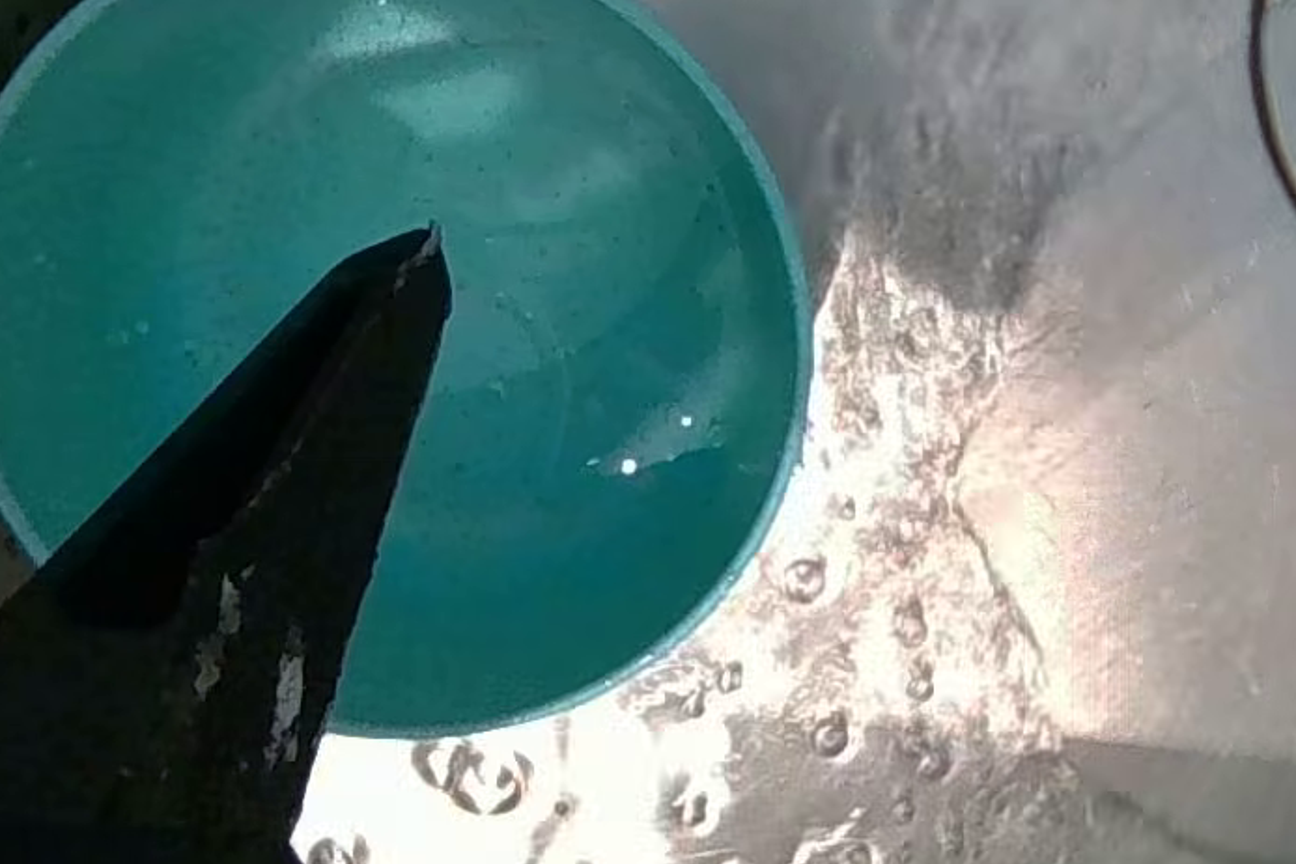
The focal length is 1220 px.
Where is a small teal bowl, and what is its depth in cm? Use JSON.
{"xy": [340, 79], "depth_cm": 19.7}
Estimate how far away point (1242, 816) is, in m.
0.239
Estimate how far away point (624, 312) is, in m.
0.209
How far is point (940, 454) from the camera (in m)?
0.223
